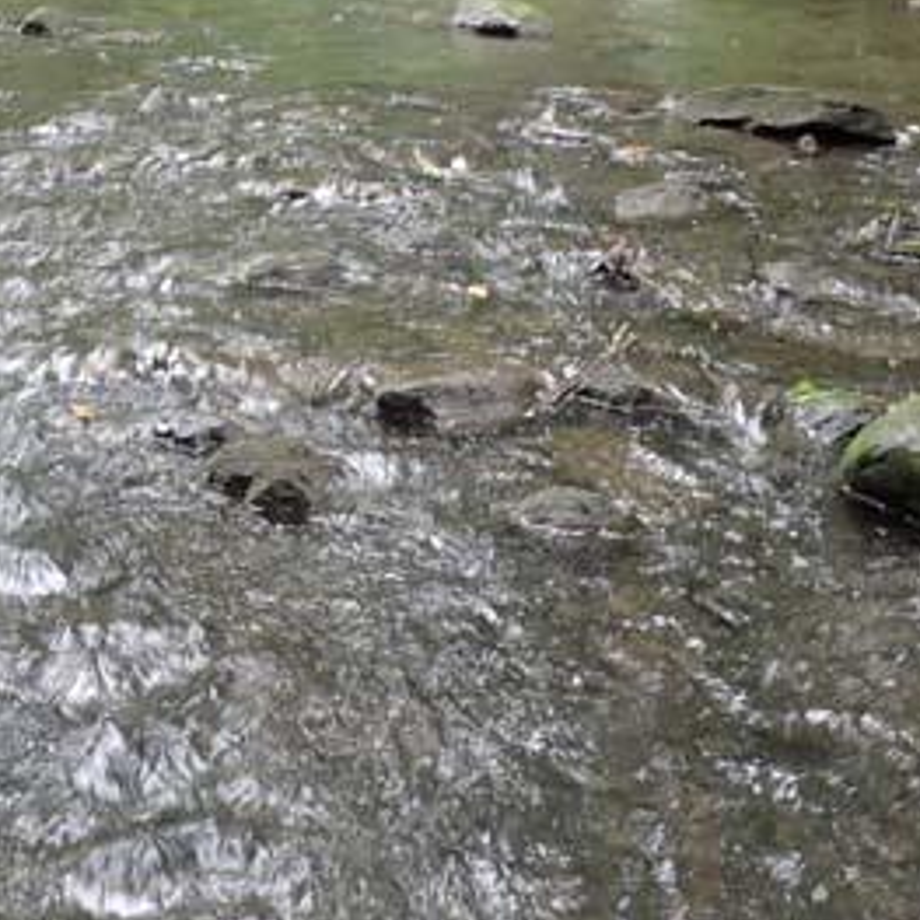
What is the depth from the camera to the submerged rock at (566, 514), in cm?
446.9
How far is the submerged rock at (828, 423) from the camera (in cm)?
503.5
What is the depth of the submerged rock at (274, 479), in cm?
458.6
